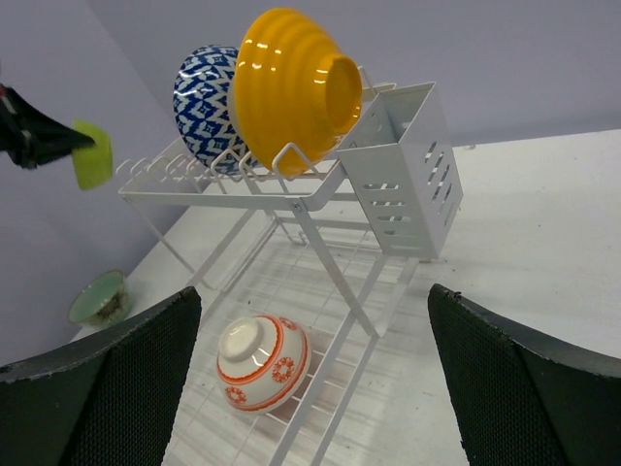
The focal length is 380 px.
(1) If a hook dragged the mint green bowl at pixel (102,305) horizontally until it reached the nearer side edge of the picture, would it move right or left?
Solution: Left
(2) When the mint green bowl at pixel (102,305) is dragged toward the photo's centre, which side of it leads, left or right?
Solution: Right
